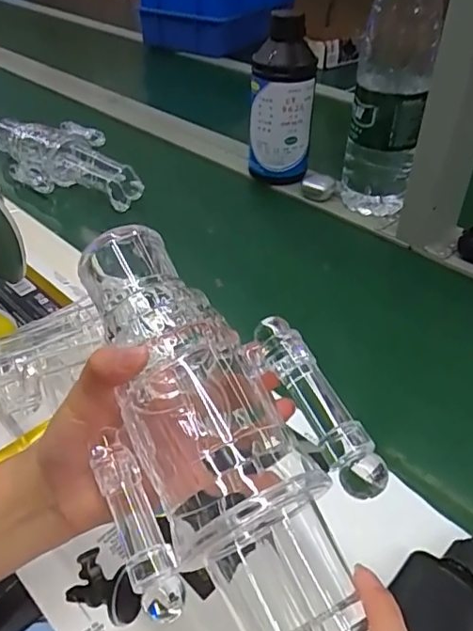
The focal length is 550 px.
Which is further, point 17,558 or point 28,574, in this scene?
point 28,574

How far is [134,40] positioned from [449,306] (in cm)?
130.7

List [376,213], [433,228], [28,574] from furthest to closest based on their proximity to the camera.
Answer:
[376,213] → [433,228] → [28,574]

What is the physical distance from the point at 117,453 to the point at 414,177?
49.2 cm

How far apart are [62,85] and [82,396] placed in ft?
3.650

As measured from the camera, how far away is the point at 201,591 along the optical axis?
356 millimetres

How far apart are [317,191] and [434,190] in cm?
17.2

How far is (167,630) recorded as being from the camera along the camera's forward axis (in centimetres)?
33.5

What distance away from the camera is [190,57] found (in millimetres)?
1331

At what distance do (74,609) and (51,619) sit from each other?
0.014 m

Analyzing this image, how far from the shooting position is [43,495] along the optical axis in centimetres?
29.7

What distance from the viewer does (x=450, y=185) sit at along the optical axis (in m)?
0.631

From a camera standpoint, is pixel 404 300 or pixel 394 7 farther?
pixel 404 300

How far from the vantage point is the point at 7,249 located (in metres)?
0.481

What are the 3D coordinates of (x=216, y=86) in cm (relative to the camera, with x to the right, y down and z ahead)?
(-5.4, -62.0, 145.3)

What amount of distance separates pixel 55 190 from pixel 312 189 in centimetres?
37.0

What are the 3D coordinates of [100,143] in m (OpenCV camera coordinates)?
(-0.205, -0.259, 0.802)

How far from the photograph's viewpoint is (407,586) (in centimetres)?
35.0

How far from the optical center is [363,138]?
66.4 centimetres

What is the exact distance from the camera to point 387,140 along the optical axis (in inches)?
25.43

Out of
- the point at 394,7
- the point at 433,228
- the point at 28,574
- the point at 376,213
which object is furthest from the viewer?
the point at 376,213

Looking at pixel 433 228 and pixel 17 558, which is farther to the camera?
pixel 433 228

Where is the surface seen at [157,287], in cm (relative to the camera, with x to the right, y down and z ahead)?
(-4.2, -1.5, 28.6)
